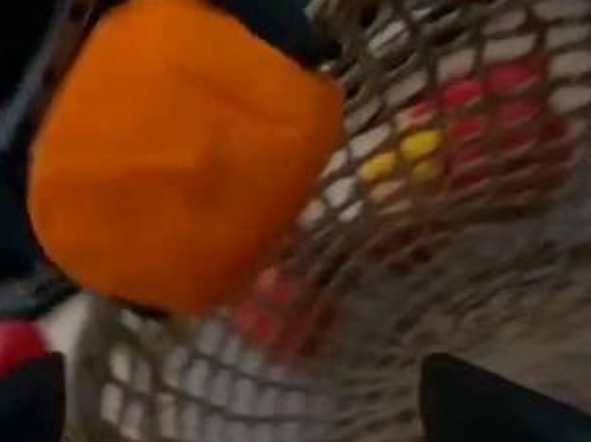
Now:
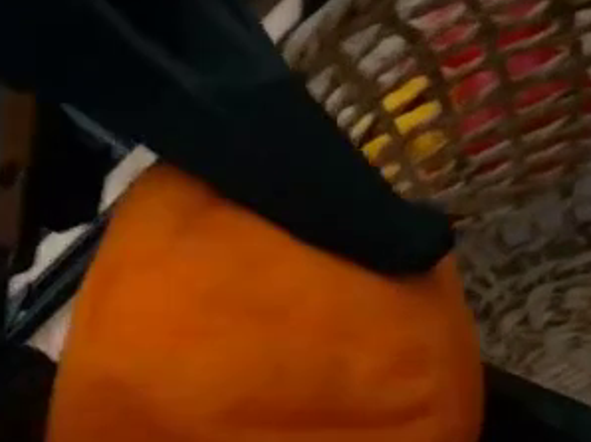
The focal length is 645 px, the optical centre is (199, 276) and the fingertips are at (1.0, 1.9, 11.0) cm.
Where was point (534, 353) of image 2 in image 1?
[486, 341]
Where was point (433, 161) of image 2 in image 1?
[430, 184]
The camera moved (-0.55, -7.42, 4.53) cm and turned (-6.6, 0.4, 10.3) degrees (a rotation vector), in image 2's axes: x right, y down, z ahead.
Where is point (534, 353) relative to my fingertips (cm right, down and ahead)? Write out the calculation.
Match in image 1: (486, 341)
Lens distortion: small
With the camera's turn undone = (486, 341) rotated by (6.6, -0.4, -10.3) degrees = (481, 215)
Disparity in y = 215 - 353 = -138 px
Pixels from centre = 215 - 276 = -61 px
Depth = (focal length × move down - pixels from centre × move ahead) / disparity = (645 × (-7.42) - (-61) × 4.53) / (-138) = (-4785.9 - (-276.33)) / (-138) = -4509.57 / (-138) = 32.7 cm
Right of the camera ≈ 17.2 cm
Down from the camera ≈ 3.9 cm
From the fingertips = (right, down, depth) - fingertips = (17.2, 3.9, 32.7) - (1.0, 1.9, 11.0) = (16.2, 2.0, 21.7) cm
If I closed now, would that point be between the fingertips? no
